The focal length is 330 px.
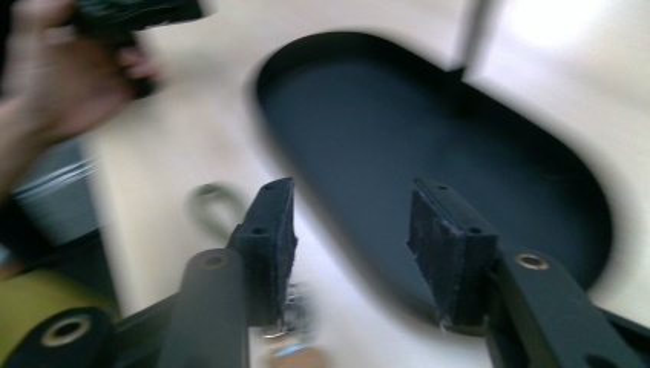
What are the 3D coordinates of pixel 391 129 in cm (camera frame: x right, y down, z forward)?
(5.5, -4.4, 27.3)

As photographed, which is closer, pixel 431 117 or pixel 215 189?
pixel 215 189

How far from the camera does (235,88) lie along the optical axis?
32.9cm

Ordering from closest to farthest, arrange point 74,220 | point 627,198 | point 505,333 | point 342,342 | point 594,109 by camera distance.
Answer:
1. point 505,333
2. point 342,342
3. point 627,198
4. point 594,109
5. point 74,220

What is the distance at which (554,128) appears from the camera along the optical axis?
0.262 meters

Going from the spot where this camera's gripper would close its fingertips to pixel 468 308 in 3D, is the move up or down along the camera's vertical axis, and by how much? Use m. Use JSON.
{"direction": "down", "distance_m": 0.022}

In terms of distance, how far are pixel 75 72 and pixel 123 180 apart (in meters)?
0.104

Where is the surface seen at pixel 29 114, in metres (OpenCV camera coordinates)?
(-0.240, -0.056, 0.269)

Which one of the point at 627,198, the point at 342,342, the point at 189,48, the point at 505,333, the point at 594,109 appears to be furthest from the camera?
the point at 189,48

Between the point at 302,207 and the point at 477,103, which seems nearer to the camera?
the point at 302,207

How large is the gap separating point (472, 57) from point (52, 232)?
0.530 m

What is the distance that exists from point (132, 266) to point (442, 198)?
8.19 inches

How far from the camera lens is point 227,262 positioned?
0.067 metres

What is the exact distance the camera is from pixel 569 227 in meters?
0.205

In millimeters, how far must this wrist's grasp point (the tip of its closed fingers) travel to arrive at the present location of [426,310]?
102

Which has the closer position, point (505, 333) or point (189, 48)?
point (505, 333)

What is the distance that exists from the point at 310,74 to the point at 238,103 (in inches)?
3.00

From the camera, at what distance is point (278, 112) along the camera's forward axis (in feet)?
0.972

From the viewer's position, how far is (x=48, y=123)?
281mm

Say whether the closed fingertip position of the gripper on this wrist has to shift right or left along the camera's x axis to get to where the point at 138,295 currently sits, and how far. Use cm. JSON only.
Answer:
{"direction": "left", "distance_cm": 12.3}

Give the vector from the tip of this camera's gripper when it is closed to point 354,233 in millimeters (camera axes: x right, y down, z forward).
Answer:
(11, 26, 104)

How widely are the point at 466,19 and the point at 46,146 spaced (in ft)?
1.456

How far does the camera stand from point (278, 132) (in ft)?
0.911

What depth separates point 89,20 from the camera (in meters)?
0.236

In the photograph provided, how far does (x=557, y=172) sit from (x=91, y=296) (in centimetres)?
37.0

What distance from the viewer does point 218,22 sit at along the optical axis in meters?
0.420

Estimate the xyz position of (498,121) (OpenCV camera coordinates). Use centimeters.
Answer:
(13.2, -4.7, 25.1)
